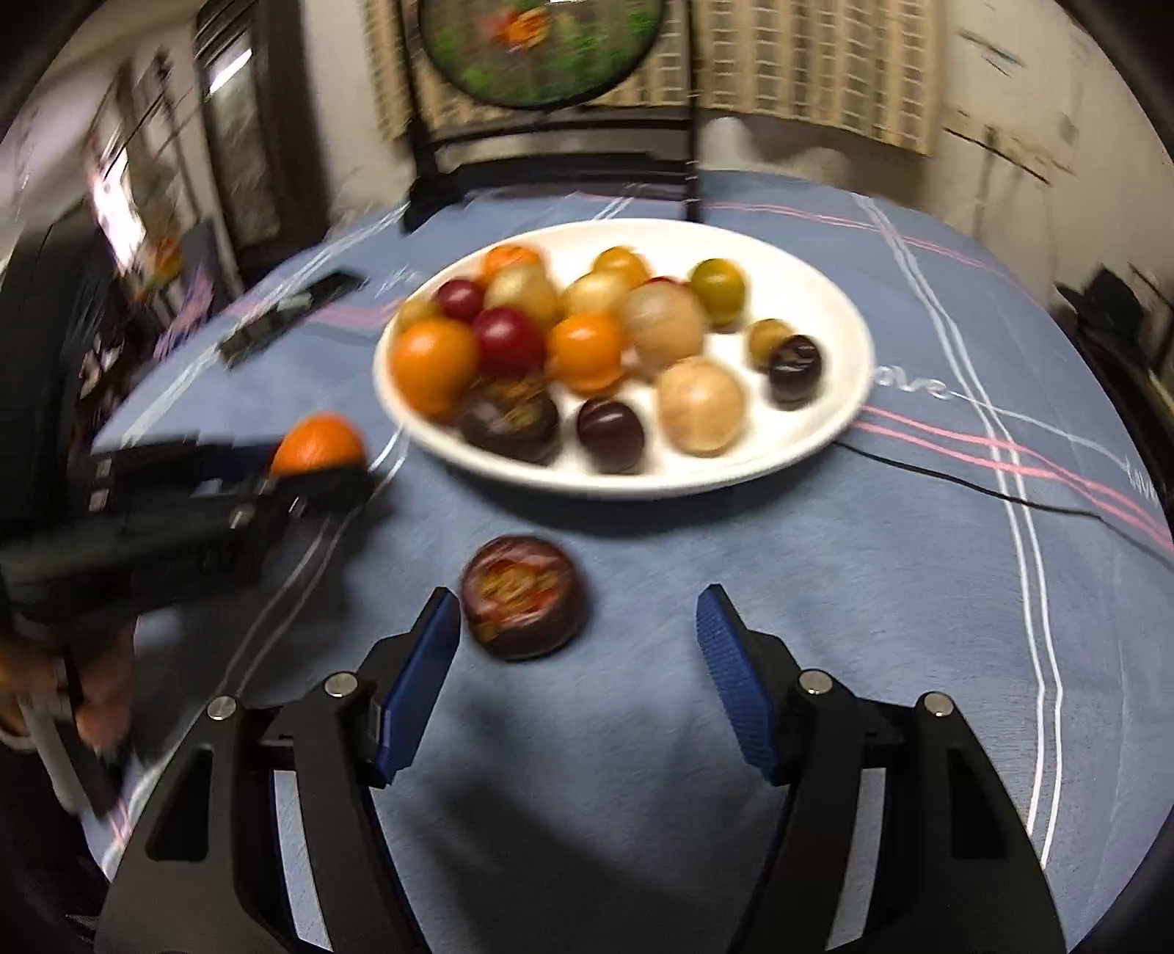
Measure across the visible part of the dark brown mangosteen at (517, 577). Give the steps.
Actual span ≈ 4.0 cm
Endpoints: (507, 535), (537, 657)
Span in the image = √((537 − 507)² + (657 − 535)²) = 126 px
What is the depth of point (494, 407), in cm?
16.3
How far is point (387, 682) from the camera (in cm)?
7.6
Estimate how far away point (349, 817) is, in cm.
4.3
